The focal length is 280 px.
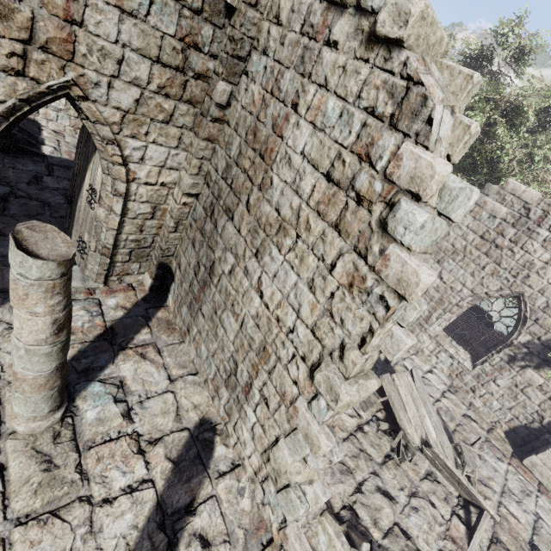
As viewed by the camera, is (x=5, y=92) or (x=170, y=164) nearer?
(x=5, y=92)

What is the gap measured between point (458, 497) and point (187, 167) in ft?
33.0

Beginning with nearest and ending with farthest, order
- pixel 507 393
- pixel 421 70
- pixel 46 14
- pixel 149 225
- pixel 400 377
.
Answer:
1. pixel 421 70
2. pixel 46 14
3. pixel 149 225
4. pixel 400 377
5. pixel 507 393

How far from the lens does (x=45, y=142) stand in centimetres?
1044

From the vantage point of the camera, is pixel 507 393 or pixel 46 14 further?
pixel 507 393

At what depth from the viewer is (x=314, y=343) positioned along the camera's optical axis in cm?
375

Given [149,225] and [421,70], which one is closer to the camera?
[421,70]

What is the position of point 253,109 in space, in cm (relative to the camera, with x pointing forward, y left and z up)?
(470, 37, 282)

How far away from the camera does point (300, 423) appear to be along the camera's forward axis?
3949 millimetres

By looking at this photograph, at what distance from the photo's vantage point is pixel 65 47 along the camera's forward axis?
3.80 meters

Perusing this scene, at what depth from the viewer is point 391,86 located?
294 centimetres

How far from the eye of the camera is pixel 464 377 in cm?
1071

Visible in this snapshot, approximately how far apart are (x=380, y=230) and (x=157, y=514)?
16.7 ft

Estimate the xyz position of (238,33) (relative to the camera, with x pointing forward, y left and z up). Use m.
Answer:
(4.49, 0.60, 3.95)

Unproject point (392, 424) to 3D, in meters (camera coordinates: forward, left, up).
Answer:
(7.53, -3.19, -4.08)

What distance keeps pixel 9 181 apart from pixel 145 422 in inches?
320

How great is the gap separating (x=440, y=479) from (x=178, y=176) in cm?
966

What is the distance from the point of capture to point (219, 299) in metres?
5.36

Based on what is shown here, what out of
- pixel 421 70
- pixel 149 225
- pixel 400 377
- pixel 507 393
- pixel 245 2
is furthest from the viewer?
pixel 507 393

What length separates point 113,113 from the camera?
458 centimetres

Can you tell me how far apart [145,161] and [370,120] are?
4239mm

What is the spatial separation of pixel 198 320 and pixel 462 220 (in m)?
10.5

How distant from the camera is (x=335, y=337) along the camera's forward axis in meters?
3.51
